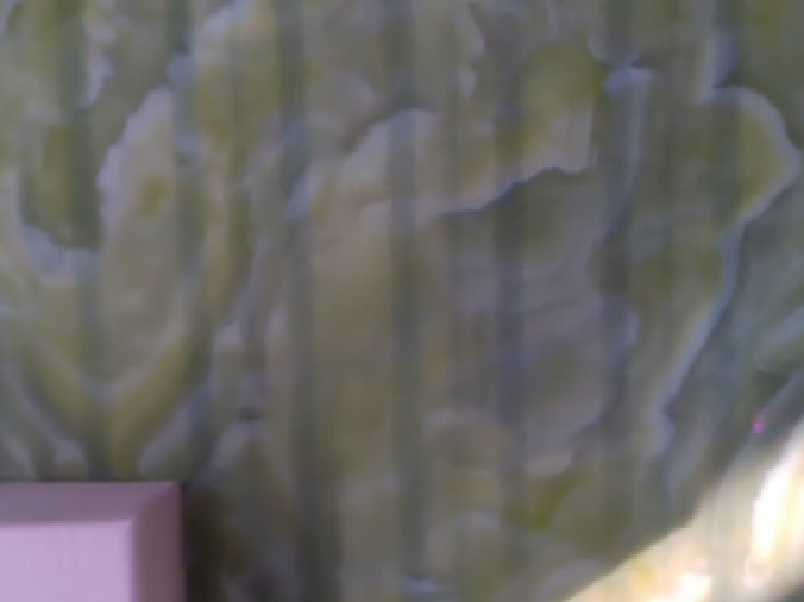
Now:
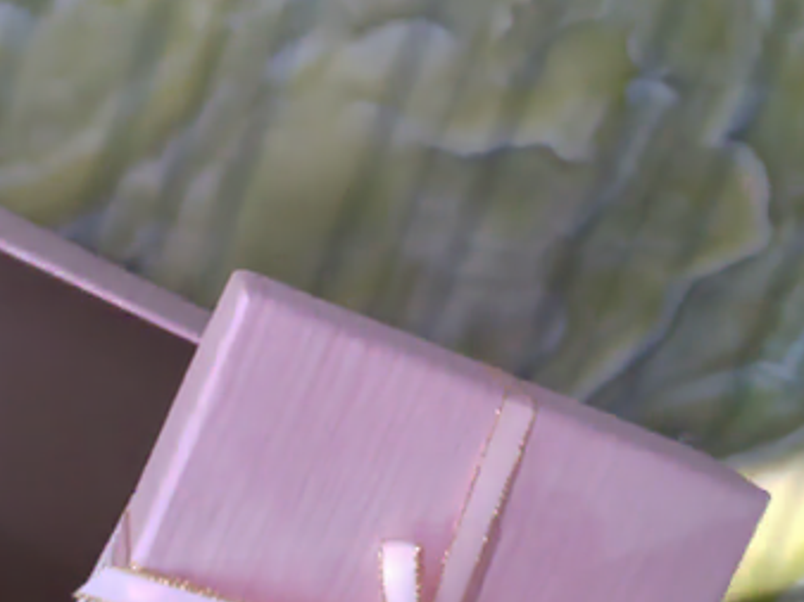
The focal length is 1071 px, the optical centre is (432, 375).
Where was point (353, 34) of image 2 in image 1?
[345, 150]
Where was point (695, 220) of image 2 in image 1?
[720, 174]
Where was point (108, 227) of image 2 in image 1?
[215, 391]
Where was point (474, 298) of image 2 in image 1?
[542, 328]
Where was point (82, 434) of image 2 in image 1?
[259, 569]
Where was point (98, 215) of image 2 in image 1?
[204, 386]
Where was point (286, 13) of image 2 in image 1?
[285, 157]
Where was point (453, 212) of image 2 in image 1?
[493, 262]
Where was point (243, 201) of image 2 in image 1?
[312, 326]
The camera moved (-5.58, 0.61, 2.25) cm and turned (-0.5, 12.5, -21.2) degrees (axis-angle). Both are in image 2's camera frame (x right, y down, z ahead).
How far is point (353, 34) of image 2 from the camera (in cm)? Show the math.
Match in image 1: (345, 150)
Lens distortion: small
Without the rotation = (345, 150) rotated by (0.5, -12.5, 21.2) degrees = (201, 72)
Parallax in x = 201 - 353 = -152 px
Pixels from centre = 201 - 432 = -231 px
Depth = (focal length × move right - pixels from centre × move ahead) / parallax = (1071 × (-5.58) - (-231) × 2.25) / (-152) = (-5976.18 - (-519.75)) / (-152) = -5456.43 / (-152) = 35.9 cm
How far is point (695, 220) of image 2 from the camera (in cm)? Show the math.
Match in image 1: (720, 174)
Lens distortion: small
Without the rotation = (720, 174) rotated by (0.5, -12.5, 21.2) degrees = (537, 244)
Parallax in x = 537 - 695 = -158 px
Pixels from centre = 537 - 432 = 105 px
Depth = (focal length × move right - pixels from centre × move ahead) / parallax = (1071 × (-5.58) - 105 × 2.25) / (-158) = (-5976.18 - 236.25) / (-158) = -6212.43 / (-158) = 39.3 cm
